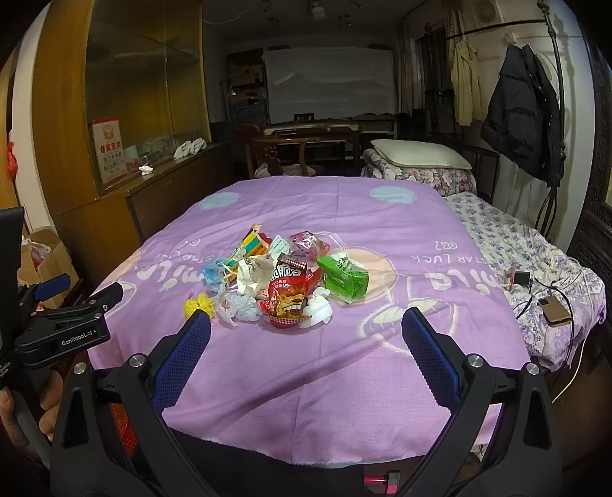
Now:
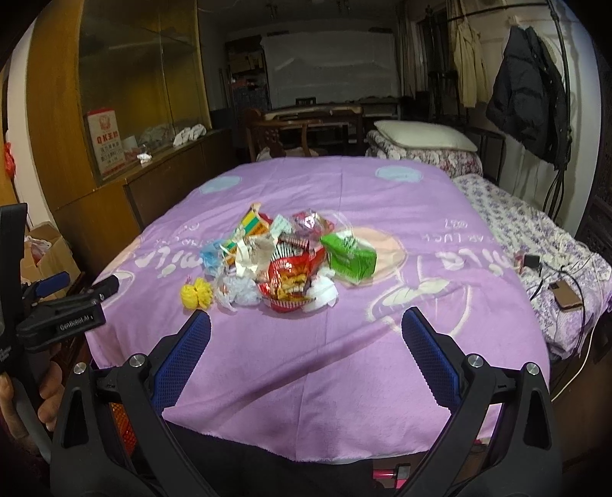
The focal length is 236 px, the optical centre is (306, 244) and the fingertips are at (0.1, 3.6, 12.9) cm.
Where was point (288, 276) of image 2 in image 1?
[287, 295]
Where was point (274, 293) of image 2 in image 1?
[273, 310]
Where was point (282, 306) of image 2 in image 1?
[281, 323]
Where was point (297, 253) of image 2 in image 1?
[295, 273]
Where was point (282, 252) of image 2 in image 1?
[282, 272]
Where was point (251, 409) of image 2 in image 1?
[251, 417]
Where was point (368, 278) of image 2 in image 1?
[361, 297]
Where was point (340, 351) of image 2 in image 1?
[334, 364]
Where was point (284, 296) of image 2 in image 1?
[282, 313]
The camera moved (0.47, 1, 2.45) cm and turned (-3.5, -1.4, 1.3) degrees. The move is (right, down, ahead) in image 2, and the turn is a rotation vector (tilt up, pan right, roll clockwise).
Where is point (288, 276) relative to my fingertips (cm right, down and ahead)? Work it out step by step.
Match in image 1: (287, 295)
Lens distortion: small
With the camera's turn undone = (287, 295) rotated by (3.5, 1.4, -1.3) degrees = (294, 280)
Shift in x = 294 - 288 = 6 px, too small to triangulate
Estimated depth: about 29.8 cm
Right of the camera = (x - centre x) * depth / focal length = (288 - 306) * 29.8 / 236 = -2.3 cm
Down from the camera = (y - centre y) * depth / focal length = (276 - 244) * 29.8 / 236 = 4.0 cm
Offset = (right, down, depth) - fingertips = (-2.3, 4.0, 29.8) - (0.1, 3.6, 12.9) = (-2.4, 0.4, 16.9) cm
Between the fingers? no
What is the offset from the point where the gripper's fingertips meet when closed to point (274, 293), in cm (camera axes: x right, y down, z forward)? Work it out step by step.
Match in image 1: (273, 310)
Lens distortion: small
With the camera's turn undone = (273, 310) rotated by (3.5, 1.4, -1.3) degrees = (281, 295)
Shift in x = 281 - 274 = 7 px, too small to triangulate
Estimated depth: about 29.5 cm
Right of the camera = (x - centre x) * depth / focal length = (274 - 306) * 29.5 / 236 = -4.0 cm
Down from the camera = (y - centre y) * depth / focal length = (293 - 244) * 29.5 / 236 = 6.1 cm
Offset = (right, down, depth) - fingertips = (-4.0, 6.1, 29.5) - (0.1, 3.6, 12.9) = (-4.1, 2.5, 16.6) cm
Between the fingers? no
